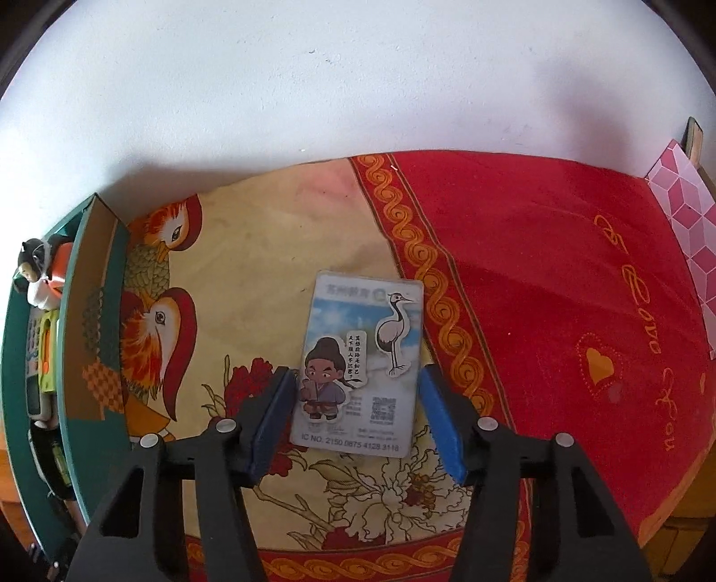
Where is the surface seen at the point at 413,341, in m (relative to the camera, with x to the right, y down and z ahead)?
(0.028, 0.021, 0.131)

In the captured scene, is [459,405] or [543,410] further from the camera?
[543,410]

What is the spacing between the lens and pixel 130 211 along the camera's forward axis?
0.536 ft

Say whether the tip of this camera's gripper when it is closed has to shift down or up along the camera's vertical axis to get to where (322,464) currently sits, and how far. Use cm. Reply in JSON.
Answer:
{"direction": "down", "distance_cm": 4.1}

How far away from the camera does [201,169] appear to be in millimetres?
158

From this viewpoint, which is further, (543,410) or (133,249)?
(133,249)

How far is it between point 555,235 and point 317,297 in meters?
0.169

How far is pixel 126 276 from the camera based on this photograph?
15.2 centimetres

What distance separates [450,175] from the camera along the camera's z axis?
175 mm

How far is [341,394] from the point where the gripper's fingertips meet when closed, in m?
0.014

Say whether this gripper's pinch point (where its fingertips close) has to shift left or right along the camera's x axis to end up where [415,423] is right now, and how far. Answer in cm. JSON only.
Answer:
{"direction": "right", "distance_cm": 2.6}

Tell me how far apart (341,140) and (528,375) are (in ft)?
0.610

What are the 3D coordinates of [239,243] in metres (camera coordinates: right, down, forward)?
(-0.072, -0.034, 0.157)

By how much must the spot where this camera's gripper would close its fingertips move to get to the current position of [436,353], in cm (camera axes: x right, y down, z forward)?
(3.8, -1.0, 0.0)

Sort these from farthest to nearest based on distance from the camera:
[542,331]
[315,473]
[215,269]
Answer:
[215,269] → [542,331] → [315,473]

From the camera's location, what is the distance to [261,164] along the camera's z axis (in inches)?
6.70

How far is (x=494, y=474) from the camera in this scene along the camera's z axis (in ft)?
0.169

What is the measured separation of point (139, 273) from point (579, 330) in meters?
0.298

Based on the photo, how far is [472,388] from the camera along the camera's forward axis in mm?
122

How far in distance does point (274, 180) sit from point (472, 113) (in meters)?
0.152

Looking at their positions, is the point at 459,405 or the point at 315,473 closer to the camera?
the point at 459,405

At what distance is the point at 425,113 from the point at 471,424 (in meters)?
0.185

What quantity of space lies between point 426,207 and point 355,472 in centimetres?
15.4

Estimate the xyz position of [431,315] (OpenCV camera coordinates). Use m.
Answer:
(0.038, 0.009, 0.137)

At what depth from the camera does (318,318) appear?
0.449 feet

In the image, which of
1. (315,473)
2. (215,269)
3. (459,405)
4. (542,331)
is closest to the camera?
(459,405)

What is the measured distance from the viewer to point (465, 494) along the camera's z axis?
10.2 centimetres
